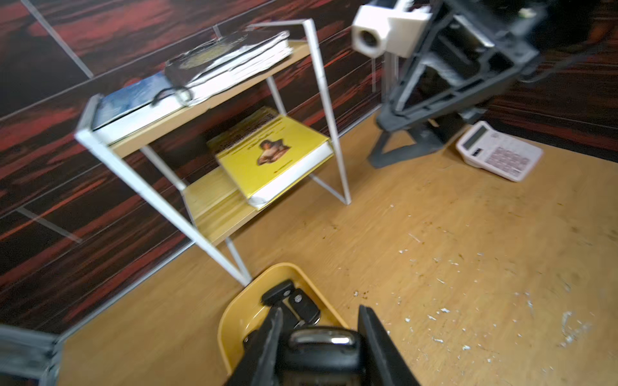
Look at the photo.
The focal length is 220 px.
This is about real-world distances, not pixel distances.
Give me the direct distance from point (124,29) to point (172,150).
approximately 20.7 cm
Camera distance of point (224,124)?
approximately 52.1 cm
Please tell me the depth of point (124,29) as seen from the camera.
approximately 35.8 cm
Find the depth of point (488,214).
approximately 43.0 cm
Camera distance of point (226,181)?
approximately 44.0 cm
